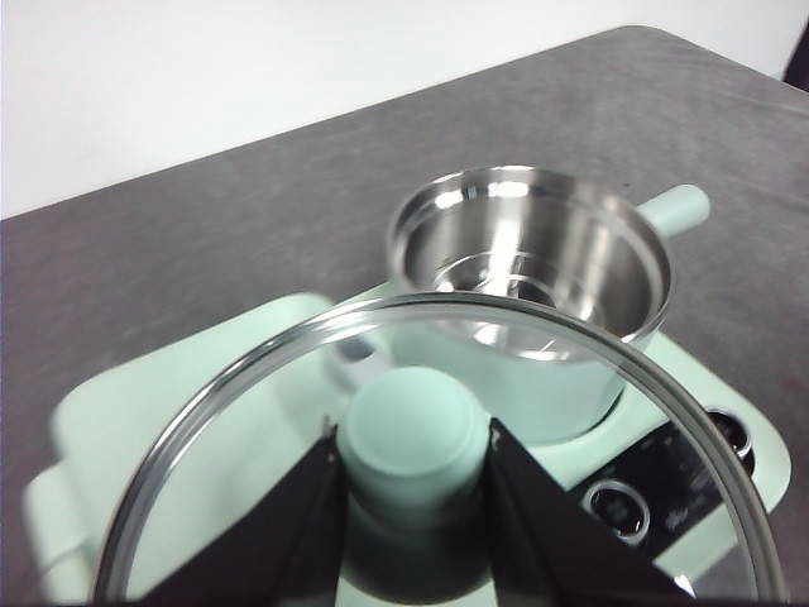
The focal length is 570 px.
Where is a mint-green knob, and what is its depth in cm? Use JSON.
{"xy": [413, 429], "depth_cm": 10.7}
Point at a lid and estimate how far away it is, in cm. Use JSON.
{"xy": [381, 458], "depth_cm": 10.2}
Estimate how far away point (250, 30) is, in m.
0.567
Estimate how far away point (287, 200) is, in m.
0.572
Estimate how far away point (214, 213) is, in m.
0.555
